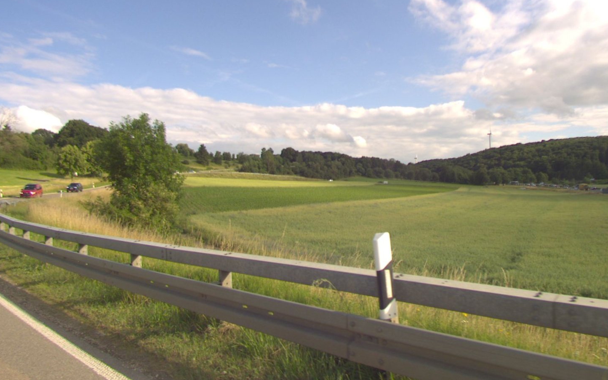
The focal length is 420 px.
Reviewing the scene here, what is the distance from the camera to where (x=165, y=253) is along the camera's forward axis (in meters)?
13.6

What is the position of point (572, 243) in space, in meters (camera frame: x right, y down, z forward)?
(28.87, 5.66, 44.03)

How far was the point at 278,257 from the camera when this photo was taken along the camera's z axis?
3272 cm

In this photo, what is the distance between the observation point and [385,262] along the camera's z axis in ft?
110

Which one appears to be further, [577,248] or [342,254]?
[577,248]

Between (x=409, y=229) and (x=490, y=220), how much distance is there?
95.7 ft

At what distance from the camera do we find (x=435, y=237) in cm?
5071

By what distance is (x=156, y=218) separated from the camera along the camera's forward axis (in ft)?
80.1

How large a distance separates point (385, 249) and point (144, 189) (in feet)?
70.7

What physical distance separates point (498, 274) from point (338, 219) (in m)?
34.9

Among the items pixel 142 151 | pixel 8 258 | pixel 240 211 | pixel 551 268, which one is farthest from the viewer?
pixel 240 211

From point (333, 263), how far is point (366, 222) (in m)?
32.2

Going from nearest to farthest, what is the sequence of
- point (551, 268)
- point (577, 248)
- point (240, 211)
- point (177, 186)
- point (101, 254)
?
point (101, 254) < point (177, 186) < point (551, 268) < point (577, 248) < point (240, 211)

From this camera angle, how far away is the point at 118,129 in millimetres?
26624

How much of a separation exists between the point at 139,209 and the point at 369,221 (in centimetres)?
4429

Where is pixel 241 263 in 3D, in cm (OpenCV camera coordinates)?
(-488, 561, 3329)

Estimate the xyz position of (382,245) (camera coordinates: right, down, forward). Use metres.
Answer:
(7.81, 5.41, 41.33)

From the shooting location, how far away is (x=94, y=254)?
11.3 meters

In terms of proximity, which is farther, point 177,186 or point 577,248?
point 577,248

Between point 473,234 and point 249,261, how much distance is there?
34437mm

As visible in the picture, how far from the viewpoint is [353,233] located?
167ft

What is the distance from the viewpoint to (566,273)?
28257mm
